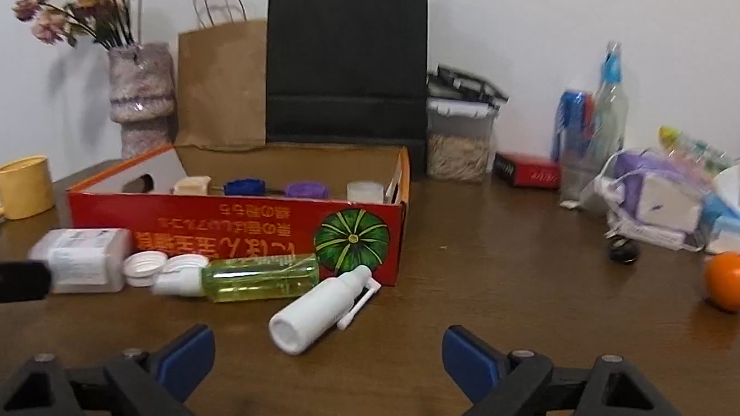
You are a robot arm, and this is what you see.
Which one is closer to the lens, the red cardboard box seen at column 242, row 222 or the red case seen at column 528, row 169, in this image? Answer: The red cardboard box
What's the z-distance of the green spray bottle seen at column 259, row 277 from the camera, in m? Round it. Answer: 0.30 metres
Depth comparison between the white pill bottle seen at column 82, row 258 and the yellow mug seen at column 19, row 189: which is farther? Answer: The yellow mug
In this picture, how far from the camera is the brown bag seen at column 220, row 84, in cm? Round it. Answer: 68 centimetres
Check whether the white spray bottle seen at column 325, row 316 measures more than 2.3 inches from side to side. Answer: No
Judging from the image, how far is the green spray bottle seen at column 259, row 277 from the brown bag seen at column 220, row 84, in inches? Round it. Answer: 20 inches
